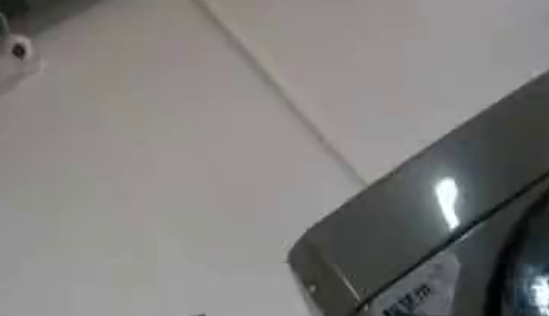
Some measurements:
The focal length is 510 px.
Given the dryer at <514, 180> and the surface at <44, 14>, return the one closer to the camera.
The dryer at <514, 180>, it seems.

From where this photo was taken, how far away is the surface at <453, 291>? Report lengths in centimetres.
57.6 cm from the camera.

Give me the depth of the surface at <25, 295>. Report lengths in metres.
The surface at <25, 295> sits about 1.635 m away.

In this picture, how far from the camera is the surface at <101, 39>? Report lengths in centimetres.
250.0 cm or so.

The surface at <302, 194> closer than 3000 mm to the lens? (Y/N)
Y

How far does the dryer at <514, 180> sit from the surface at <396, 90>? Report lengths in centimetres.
Around 126.0 cm, point to point.

